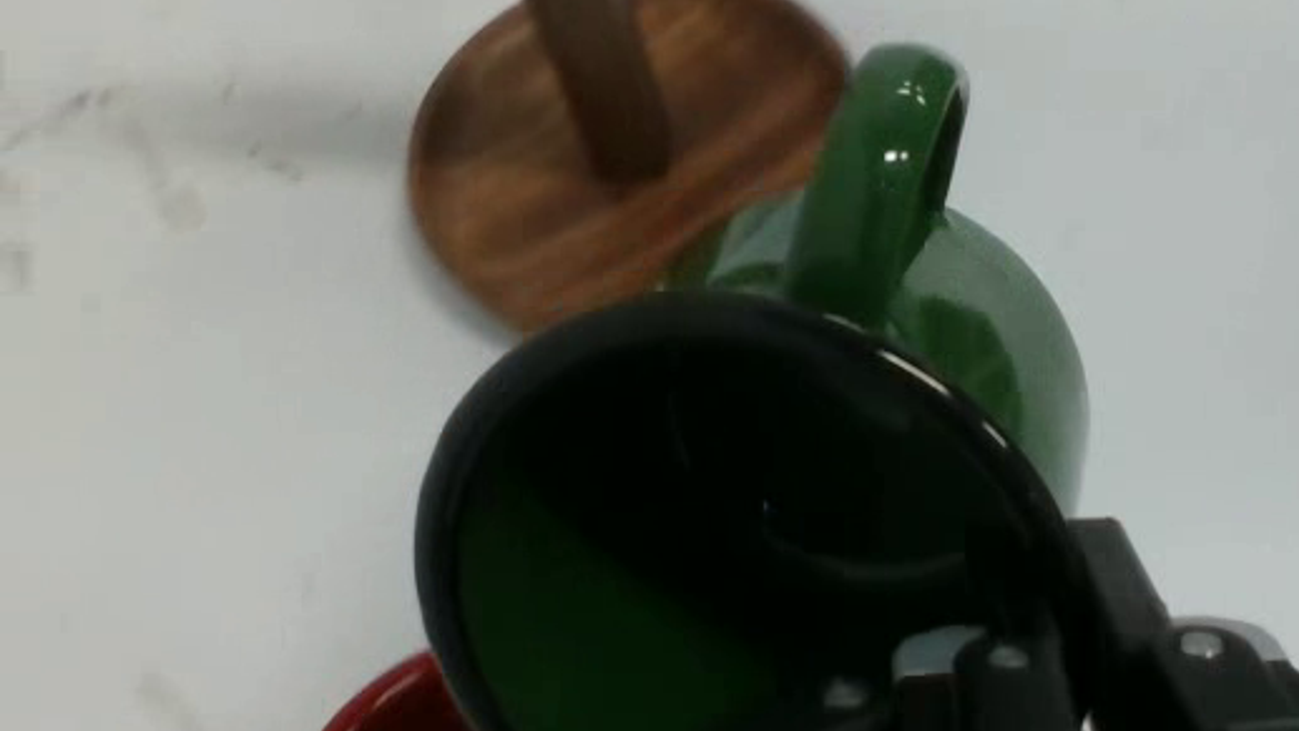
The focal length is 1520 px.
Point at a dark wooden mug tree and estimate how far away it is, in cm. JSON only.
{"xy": [629, 106], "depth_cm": 44.3}
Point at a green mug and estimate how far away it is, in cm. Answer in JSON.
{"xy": [734, 481], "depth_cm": 24.7}
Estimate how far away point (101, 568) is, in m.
0.454
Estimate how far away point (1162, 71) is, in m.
0.487
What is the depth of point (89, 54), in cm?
53.7
